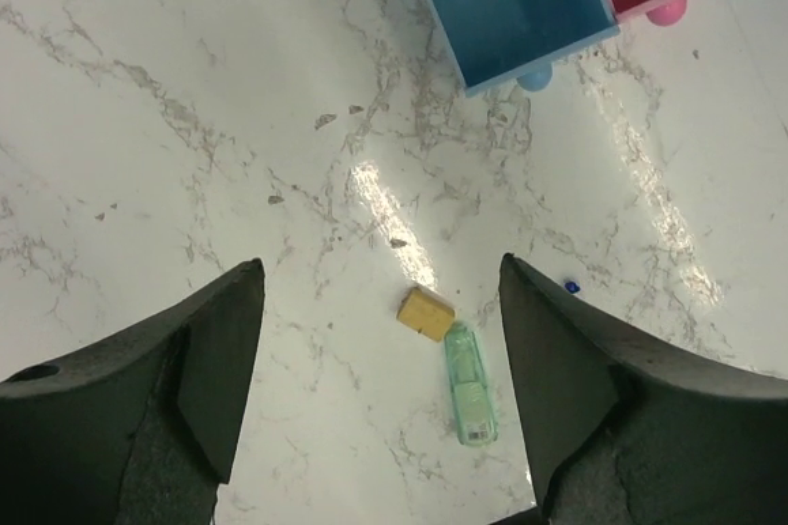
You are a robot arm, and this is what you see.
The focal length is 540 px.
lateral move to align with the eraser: right by 2.8 centimeters
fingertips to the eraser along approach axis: 8.4 centimeters
